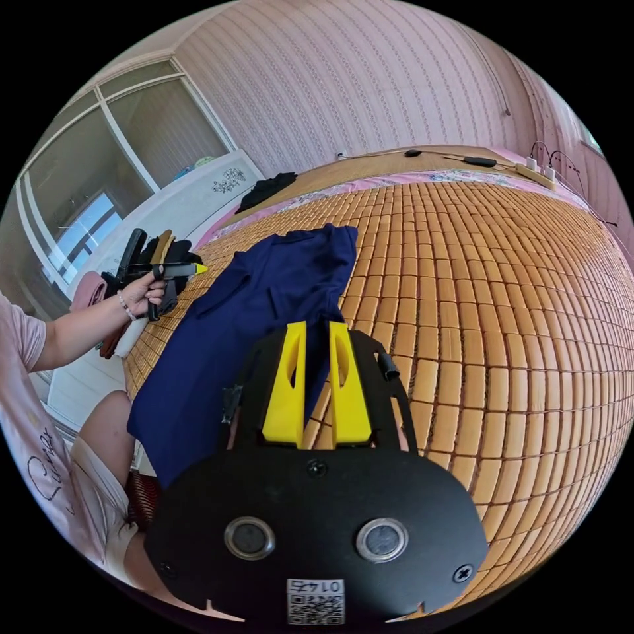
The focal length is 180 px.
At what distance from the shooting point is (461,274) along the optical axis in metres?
0.21

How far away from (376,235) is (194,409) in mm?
459

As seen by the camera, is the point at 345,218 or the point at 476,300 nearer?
the point at 476,300

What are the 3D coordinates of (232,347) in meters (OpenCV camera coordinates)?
(-0.148, 0.041, 0.296)

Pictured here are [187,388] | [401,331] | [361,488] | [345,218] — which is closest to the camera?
[361,488]

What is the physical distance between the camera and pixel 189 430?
0.22m

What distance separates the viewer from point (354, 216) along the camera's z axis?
1.362 feet

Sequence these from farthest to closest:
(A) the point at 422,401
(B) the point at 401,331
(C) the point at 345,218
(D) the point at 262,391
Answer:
(C) the point at 345,218
(B) the point at 401,331
(A) the point at 422,401
(D) the point at 262,391

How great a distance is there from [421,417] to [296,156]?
6.850 feet

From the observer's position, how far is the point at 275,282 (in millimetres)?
359

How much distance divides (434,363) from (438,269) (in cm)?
14.5

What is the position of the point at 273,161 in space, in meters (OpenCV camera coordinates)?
(-0.461, -1.650, 1.426)

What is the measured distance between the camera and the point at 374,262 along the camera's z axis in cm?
28.6

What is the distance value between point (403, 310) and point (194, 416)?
0.35 m

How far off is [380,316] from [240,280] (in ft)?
1.05

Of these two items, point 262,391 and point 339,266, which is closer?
point 262,391

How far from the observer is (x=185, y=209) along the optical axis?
3.498 ft

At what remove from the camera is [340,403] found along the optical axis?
0.227 feet

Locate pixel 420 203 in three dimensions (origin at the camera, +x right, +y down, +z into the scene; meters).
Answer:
(0.245, -0.289, 0.352)

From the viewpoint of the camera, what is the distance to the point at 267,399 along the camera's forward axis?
7.0 cm

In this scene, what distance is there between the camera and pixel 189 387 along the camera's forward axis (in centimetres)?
28.0

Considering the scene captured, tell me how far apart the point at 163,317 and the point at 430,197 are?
0.96 m

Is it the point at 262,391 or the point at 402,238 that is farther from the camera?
the point at 402,238
